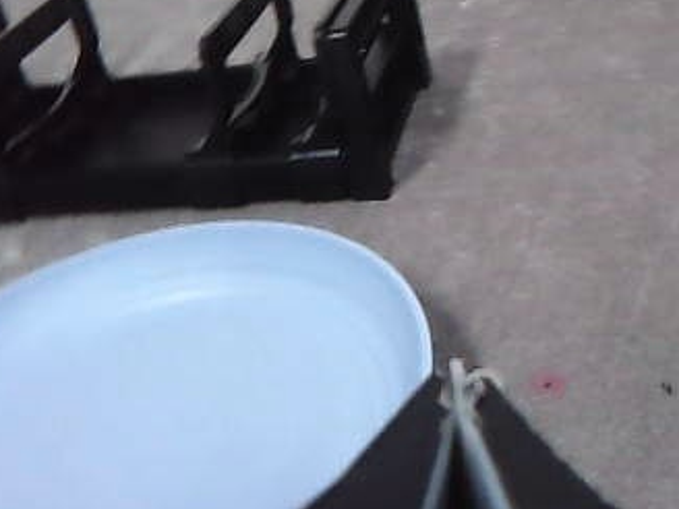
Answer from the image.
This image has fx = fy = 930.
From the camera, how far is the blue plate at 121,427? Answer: Close to 0.331 m.
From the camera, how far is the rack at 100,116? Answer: Close to 0.532 m.
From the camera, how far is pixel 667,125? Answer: Close to 0.399 m.
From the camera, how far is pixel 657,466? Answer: Close to 0.257 m.
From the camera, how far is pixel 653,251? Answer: Close to 0.332 m.
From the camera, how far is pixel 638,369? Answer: Close to 0.288 m.
